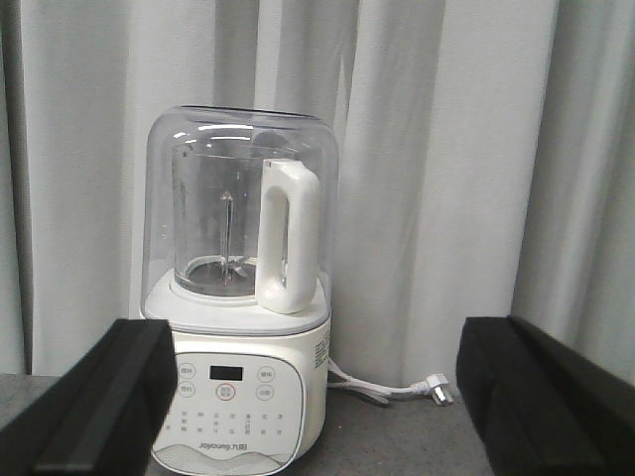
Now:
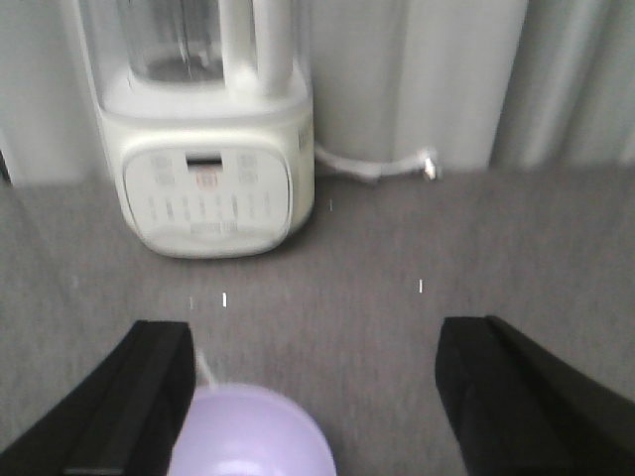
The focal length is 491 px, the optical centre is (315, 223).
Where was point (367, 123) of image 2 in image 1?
[381, 343]
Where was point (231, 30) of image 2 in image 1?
[270, 255]
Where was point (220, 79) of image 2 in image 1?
[251, 293]
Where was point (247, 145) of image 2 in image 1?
[268, 360]
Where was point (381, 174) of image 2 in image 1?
[391, 392]
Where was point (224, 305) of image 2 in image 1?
out of view
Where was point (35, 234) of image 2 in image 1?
hidden
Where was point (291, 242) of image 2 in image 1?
[294, 464]
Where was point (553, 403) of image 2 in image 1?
on the gripper
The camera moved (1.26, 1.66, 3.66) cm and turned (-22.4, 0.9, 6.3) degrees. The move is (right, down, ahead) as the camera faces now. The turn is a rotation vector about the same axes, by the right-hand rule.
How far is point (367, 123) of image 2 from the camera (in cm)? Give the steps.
Same point in image 1: (381, 343)
Lens distortion: small
Corrected for the turn = (381, 343) rotated by (22.4, -0.9, -6.3) degrees = (374, 141)
Shift in y = 141 - 123 = 18 px
Pixels from centre = 141 - 223 = -82 px
Depth = (focal length * move down - pixels from centre * move ahead) / shift = (491 * 1.66 - (-82) * 3.66) / 18 = (815.06 - (-300.12)) / 18 = 1115.18 / 18 = 62.0 cm
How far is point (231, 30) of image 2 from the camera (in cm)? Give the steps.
Same point in image 1: (270, 255)
Lens distortion: small
Corrected for the turn = (270, 255) rotated by (22.4, -0.9, -6.3) degrees = (253, 63)
Shift in y = 63 - 30 = 33 px
Pixels from centre = 63 - 223 = -160 px
Depth = (focal length * move down - pixels from centre * move ahead) / shift = (491 * 1.66 - (-160) * 3.66) / 33 = (815.06 - (-585.6)) / 33 = 1400.66 / 33 = 42.4 cm
